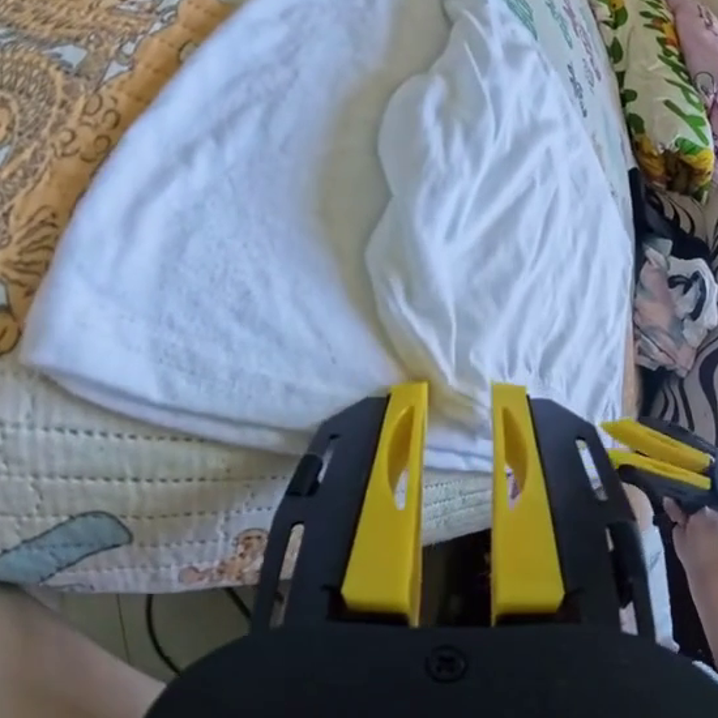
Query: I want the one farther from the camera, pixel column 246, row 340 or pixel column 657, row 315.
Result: Pixel column 657, row 315
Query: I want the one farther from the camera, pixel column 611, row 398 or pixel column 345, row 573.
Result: Pixel column 611, row 398
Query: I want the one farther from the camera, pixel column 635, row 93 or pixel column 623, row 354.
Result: Pixel column 635, row 93
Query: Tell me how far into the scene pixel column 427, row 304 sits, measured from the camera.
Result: 0.158 metres
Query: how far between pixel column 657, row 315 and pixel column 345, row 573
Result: 0.769 metres
